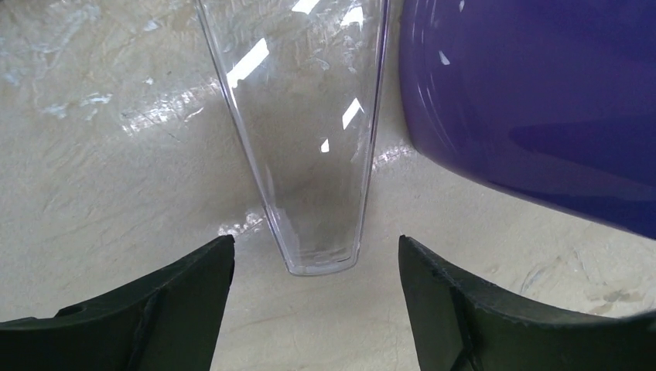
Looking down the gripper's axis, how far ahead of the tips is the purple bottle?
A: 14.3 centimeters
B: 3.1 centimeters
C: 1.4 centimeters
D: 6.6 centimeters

D

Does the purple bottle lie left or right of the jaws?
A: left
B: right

B

